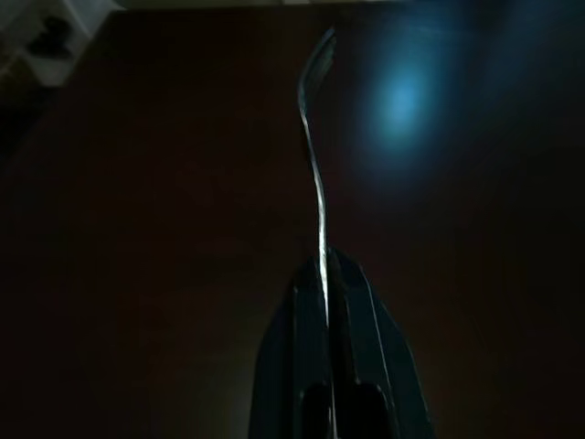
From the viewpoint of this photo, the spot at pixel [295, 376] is 0.066m away.
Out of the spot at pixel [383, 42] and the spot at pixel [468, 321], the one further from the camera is the spot at pixel [383, 42].
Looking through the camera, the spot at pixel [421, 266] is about 0.197m away.
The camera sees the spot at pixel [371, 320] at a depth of 0.078m.
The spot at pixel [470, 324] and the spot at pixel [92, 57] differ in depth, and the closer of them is the spot at pixel [470, 324].
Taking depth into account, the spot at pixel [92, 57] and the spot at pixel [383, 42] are 0.277m apart.
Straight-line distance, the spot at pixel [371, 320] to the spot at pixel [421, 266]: 0.129m.
